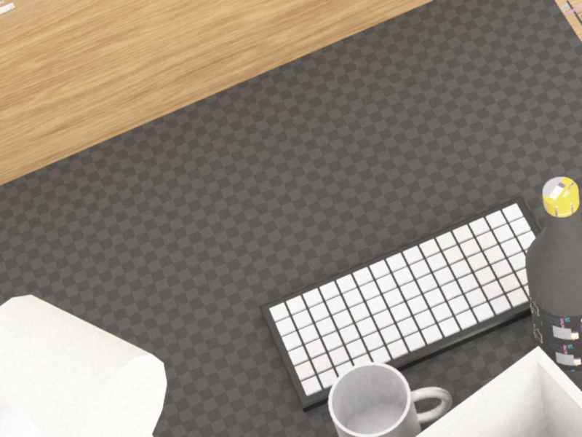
<question>Determine whether the keyboard at pixel 407,302 is located at a distance greater than 1m from the camera. Write 1 for yes and 0 for no.</question>
<answer>1</answer>
<question>What's the depth to the mug at pixel 380,403?</question>
<answer>~1.69m</answer>
<question>Taking 0.6m as the threshold, is the bottle at pixel 558,279 beyond it from the camera? Write 1 for yes and 0 for no.</question>
<answer>1</answer>
<question>Which is the far one, point 19,406 or point 289,391?</question>
<answer>point 289,391</answer>
